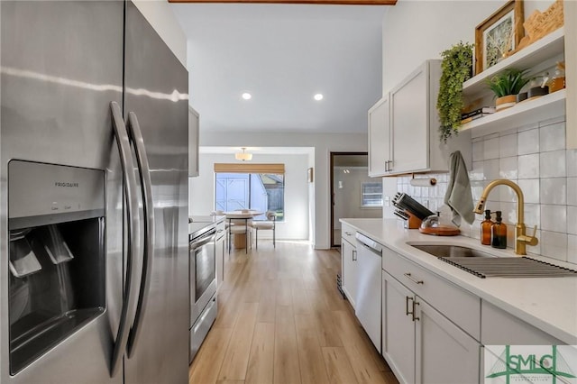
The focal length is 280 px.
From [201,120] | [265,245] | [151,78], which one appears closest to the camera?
[151,78]

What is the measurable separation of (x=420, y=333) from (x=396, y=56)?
2.59 meters

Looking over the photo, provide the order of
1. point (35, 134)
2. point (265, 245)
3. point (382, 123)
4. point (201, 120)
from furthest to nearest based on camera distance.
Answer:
point (265, 245), point (201, 120), point (382, 123), point (35, 134)

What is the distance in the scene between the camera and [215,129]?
562cm

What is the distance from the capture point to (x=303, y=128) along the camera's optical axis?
5613 mm

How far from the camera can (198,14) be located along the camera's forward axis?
2885 millimetres

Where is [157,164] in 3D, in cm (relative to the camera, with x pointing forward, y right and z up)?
(98, -46, 10)

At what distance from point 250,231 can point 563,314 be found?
17.9 ft

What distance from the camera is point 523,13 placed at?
138cm

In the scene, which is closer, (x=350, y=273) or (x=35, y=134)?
(x=35, y=134)

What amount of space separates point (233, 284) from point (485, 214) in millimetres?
2912

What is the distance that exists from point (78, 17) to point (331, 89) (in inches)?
165

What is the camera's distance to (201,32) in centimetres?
320

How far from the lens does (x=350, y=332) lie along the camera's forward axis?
235cm

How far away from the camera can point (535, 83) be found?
1.27m

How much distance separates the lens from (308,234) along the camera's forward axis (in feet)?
23.1

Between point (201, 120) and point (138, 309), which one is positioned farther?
point (201, 120)

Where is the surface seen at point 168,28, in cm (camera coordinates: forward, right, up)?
(266, -115, 156)

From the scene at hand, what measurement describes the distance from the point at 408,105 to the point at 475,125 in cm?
58

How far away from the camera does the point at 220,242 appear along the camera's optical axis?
3.03 metres

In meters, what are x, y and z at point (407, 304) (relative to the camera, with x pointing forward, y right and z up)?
(1.43, 0.61, -0.58)

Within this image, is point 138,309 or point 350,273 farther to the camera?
point 350,273

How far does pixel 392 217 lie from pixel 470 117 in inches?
62.9
